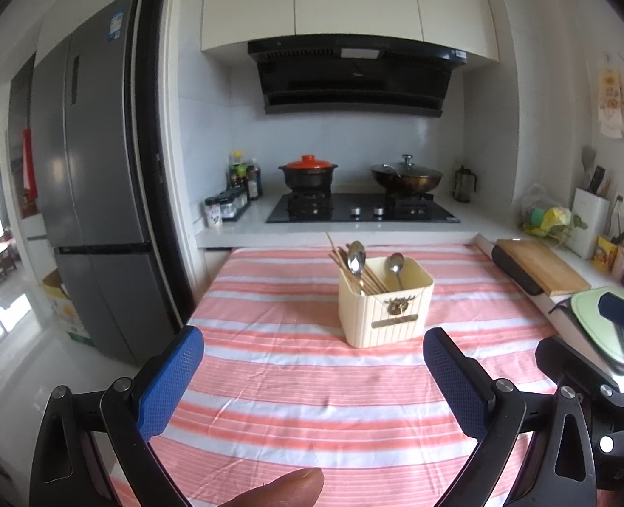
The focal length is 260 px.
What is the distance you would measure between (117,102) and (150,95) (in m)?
0.17

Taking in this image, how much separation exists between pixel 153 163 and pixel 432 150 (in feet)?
4.27

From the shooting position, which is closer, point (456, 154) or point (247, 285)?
point (247, 285)

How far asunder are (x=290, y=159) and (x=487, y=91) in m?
1.08

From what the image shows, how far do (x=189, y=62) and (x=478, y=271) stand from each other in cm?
120.0

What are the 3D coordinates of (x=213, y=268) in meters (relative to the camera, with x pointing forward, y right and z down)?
(0.942, -0.370, 0.058)

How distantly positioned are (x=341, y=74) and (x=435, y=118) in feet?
1.85

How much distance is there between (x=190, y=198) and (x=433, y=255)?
0.84m

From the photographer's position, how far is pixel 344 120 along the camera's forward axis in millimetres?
1203

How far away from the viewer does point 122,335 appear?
3.517 ft

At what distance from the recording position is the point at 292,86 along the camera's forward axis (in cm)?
101.4

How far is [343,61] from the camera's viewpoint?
911 millimetres

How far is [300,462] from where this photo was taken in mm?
271

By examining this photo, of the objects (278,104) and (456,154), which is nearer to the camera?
(278,104)

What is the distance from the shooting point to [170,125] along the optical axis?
2.149 ft

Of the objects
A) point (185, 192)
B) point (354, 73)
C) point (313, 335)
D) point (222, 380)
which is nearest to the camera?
point (222, 380)

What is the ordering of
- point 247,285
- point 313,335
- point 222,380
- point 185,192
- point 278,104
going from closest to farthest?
point 222,380, point 313,335, point 247,285, point 185,192, point 278,104

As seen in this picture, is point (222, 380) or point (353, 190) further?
point (353, 190)

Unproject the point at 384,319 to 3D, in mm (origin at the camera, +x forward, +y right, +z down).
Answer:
(441, 128, 115)

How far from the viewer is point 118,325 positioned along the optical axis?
1045mm

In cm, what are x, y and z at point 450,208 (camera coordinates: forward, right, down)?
(108.0, 64.0, -20.9)

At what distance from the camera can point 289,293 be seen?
637 mm

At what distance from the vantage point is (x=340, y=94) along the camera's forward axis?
1.05m
